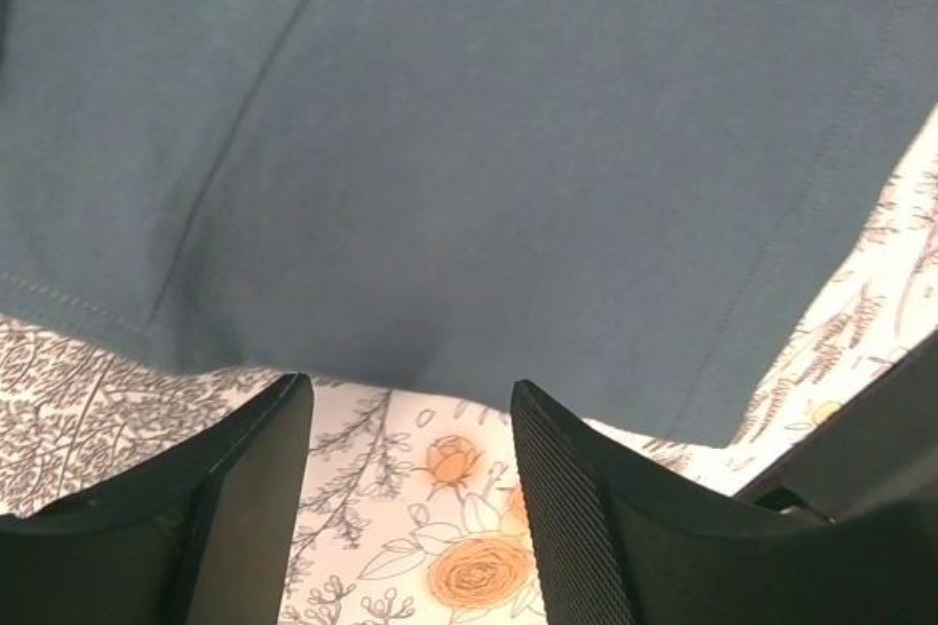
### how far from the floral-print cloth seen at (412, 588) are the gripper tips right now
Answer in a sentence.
Right now, the floral-print cloth is 11.8 cm from the gripper tips.

